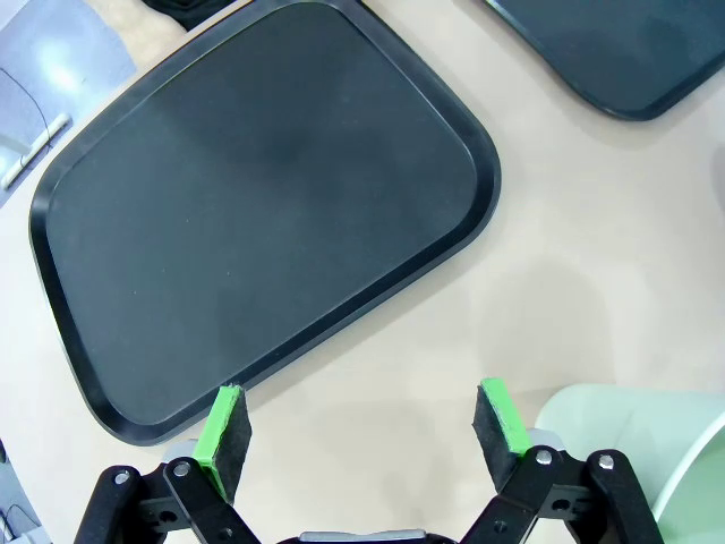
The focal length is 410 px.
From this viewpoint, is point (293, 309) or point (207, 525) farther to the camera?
point (293, 309)

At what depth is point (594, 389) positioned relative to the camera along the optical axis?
205 mm

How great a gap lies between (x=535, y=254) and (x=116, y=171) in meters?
0.329

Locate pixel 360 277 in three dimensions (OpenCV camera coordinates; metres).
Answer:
(-0.001, -0.002, 0.259)

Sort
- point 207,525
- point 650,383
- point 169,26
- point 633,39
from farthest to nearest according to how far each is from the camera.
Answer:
point 169,26 → point 633,39 → point 650,383 → point 207,525

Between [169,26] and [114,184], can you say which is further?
[169,26]

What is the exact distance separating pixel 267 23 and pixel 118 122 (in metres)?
0.157

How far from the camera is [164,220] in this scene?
280 mm

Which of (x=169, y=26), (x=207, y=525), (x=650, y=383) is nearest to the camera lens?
(x=207, y=525)

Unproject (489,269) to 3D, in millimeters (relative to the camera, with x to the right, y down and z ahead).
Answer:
(81, -7, 253)

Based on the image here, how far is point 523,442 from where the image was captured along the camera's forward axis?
0.098 meters

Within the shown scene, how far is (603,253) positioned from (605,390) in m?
0.102

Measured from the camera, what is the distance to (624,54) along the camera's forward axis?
10.01 inches

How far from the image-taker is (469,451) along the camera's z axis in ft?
0.791

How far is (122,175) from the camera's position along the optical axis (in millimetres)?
291

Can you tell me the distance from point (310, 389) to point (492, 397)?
0.524ft

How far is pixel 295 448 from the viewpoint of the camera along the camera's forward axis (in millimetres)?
254

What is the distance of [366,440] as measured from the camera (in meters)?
0.249

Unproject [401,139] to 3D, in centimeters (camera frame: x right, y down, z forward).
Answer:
(2.7, -9.5, 26.6)

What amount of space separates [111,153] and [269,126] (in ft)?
0.488

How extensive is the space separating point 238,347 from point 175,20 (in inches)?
14.74

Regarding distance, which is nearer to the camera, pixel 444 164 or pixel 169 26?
pixel 444 164

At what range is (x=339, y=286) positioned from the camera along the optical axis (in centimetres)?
26.0
